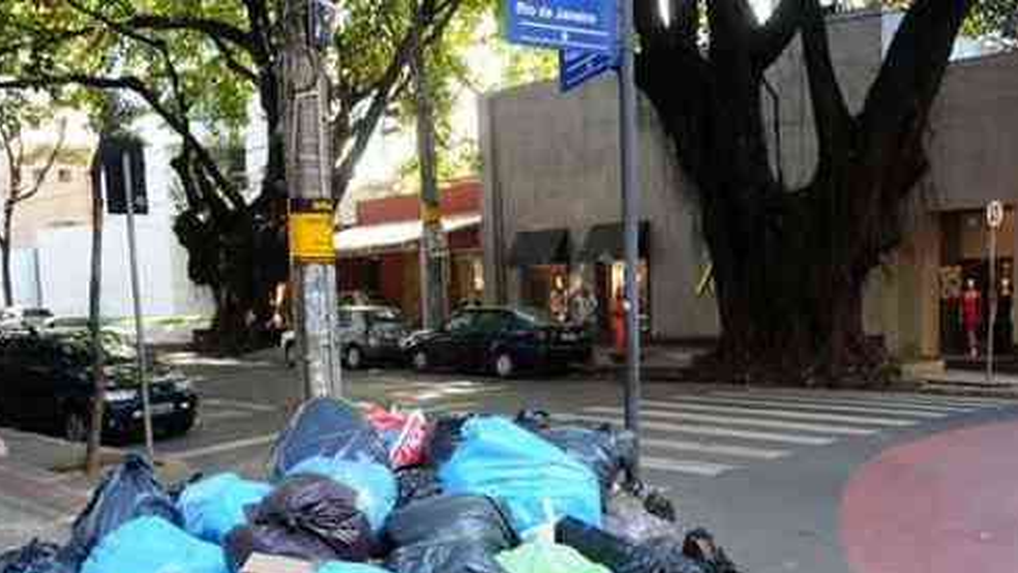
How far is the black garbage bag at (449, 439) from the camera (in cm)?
515.6
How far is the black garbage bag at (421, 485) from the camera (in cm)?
478.7
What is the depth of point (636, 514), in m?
4.803
